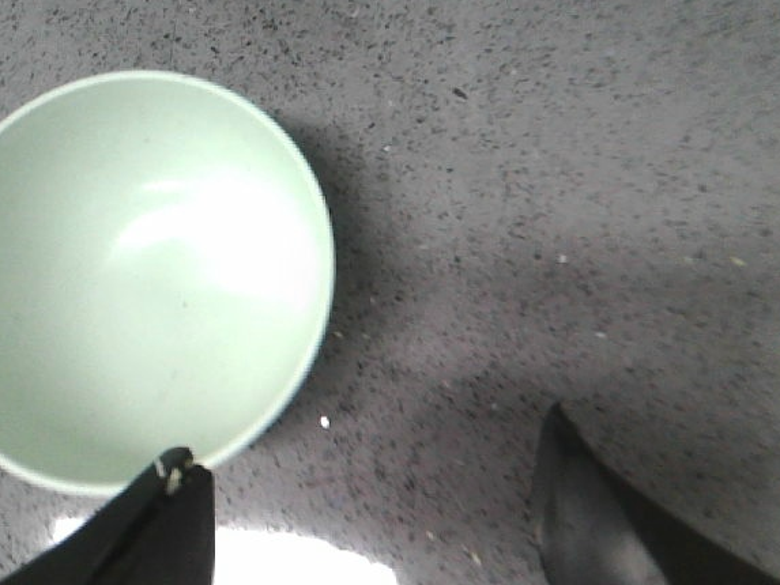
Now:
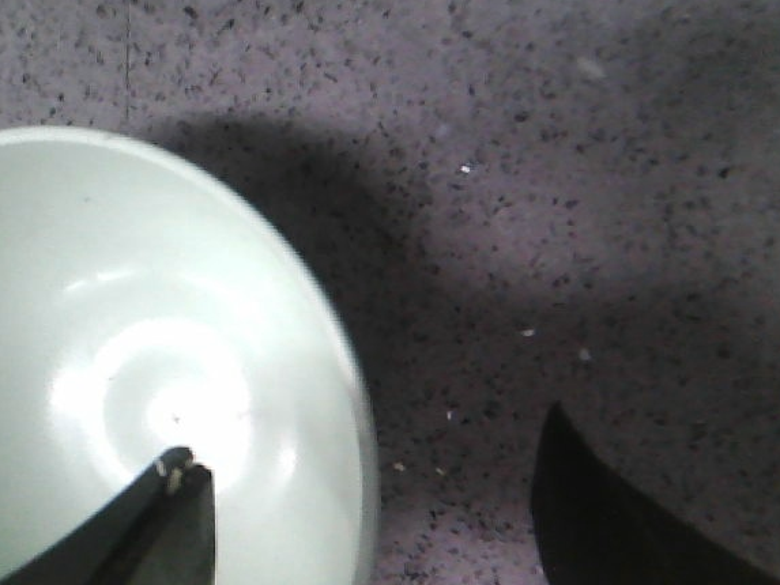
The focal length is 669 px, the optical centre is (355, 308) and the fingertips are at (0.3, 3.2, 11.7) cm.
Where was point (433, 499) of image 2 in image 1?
[360, 356]
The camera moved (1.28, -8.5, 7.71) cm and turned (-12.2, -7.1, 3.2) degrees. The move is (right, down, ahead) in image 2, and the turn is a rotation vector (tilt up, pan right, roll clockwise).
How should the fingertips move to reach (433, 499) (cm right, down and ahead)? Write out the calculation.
Same point in image 1: (360, 356)
Lens distortion: small
With the camera's turn undone = (360, 356) rotated by (12.2, 7.1, -3.2) degrees = (443, 210)
Shift in y = 210 - 499 = -289 px
Pixels from centre = 210 - 308 = -98 px
Depth = (focal length * move down - pixels from centre * move ahead) / shift = (669 * (-8.5) - (-98) * 7.71) / (-289) = (-5686.5 - (-755.58)) / (-289) = -4930.92 / (-289) = 17.1 cm
Right of the camera = (x - centre x) * depth / focal length = (433 - 355) * 17.1 / 669 = 2.0 cm
Down from the camera = (y - centre y) * depth / focal length = (499 - 308) * 17.1 / 669 = 4.9 cm
From the fingertips = (right, down, depth) - fingertips = (2.0, 4.9, 17.1) - (0.3, 3.2, 11.7) = (1.7, 1.7, 5.4) cm
Would the fingertips close on that exact spot? no
